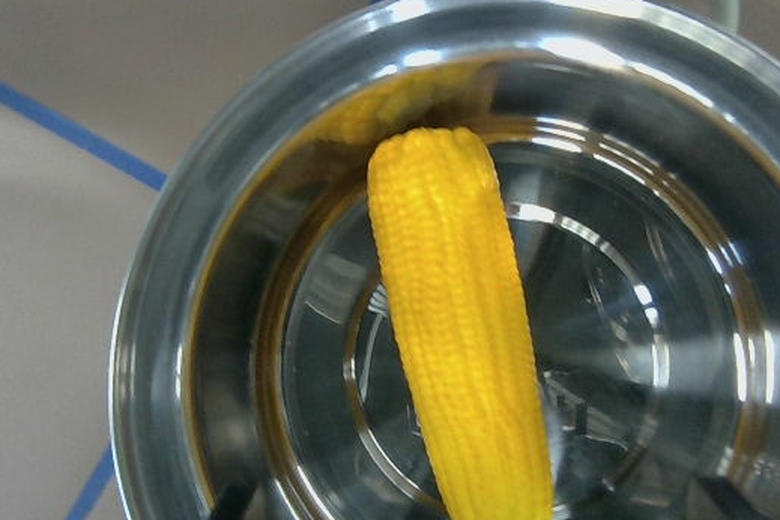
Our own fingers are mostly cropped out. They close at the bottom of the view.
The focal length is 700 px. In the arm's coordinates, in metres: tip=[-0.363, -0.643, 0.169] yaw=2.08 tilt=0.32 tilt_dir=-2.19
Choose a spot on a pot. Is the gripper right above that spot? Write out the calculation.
Pot: at (701, 214)
Where the gripper would land: (485, 456)
Error right in the picture: about 0.080 m
Error up in the picture: about 0.084 m
Picture right, in the arm's axes = (cos(yaw), sin(yaw)) = (cos(2.08), sin(2.08)) = (-0.487, 0.873)
Picture up, in the arm's axes = (-sin(yaw), cos(yaw)) = (-0.873, -0.487)
Move = error right * picture right + error up * picture up = 0.080 * (-0.487, 0.873) + 0.084 * (-0.873, -0.487) = (-0.112, 0.029) m
New position = tip + move = (-0.363, -0.643) + (-0.112, 0.029) = (-0.475, -0.614) m
Length of the move = sqrt((-0.112)^2 + 0.029^2) = 0.116 m
Lined up (within 0.02 m)? 0.116 >= 0.02, so no
